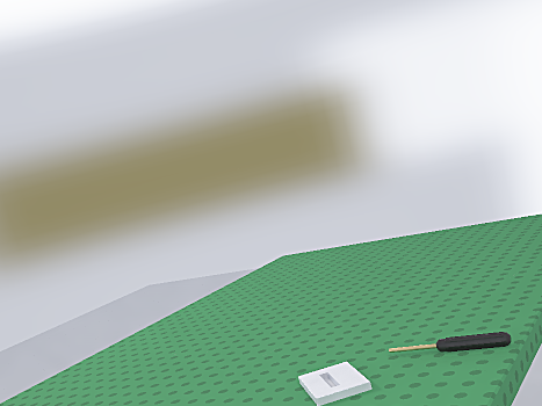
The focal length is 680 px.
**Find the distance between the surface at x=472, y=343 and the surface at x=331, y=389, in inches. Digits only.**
6

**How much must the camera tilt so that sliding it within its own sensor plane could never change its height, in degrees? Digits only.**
86

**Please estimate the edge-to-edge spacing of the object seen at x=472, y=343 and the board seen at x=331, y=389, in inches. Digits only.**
2

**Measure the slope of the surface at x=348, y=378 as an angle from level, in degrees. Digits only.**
0

